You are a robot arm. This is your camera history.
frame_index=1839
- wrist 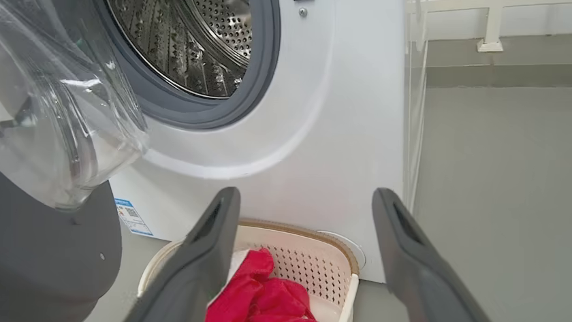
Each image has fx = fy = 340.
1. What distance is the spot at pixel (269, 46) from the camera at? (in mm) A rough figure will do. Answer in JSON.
{"answer_mm": 380}
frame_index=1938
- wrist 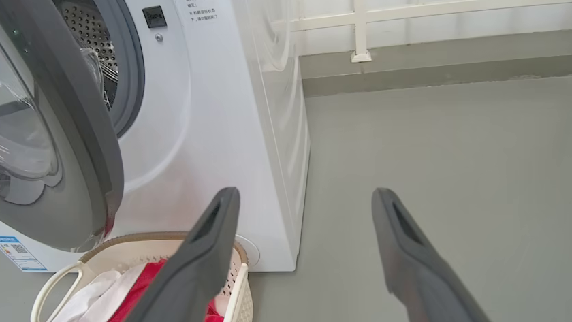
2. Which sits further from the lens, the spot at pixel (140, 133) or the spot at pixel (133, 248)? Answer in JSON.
{"answer": "spot at pixel (133, 248)"}
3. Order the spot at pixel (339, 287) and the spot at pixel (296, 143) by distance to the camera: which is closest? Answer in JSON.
{"answer": "spot at pixel (339, 287)"}
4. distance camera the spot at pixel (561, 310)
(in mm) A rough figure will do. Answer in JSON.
{"answer_mm": 491}
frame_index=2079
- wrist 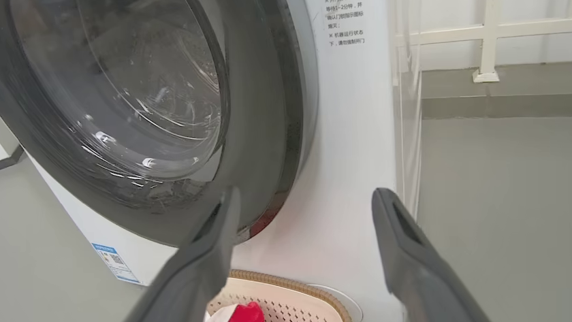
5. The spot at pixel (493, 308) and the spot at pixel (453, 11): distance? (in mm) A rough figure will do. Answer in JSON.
{"answer_mm": 948}
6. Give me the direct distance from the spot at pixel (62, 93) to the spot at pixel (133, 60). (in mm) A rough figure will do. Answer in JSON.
{"answer_mm": 127}
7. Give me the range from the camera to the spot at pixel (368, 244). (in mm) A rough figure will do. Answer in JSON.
{"answer_mm": 396}
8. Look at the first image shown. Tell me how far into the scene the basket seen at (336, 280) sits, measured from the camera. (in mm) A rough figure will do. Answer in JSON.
{"answer_mm": 520}
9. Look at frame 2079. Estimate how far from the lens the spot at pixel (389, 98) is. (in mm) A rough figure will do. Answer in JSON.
{"answer_mm": 292}
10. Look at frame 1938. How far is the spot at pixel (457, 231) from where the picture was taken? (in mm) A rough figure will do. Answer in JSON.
{"answer_mm": 653}
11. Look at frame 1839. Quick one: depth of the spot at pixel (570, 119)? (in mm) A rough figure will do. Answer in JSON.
{"answer_mm": 848}
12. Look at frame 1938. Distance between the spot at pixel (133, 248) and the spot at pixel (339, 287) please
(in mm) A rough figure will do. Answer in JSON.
{"answer_mm": 369}
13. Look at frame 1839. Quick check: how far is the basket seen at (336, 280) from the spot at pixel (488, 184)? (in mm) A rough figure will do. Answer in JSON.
{"answer_mm": 431}
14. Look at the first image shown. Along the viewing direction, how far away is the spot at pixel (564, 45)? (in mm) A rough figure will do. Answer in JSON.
{"answer_mm": 1052}
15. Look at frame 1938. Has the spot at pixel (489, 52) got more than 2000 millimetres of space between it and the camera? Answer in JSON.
{"answer": false}
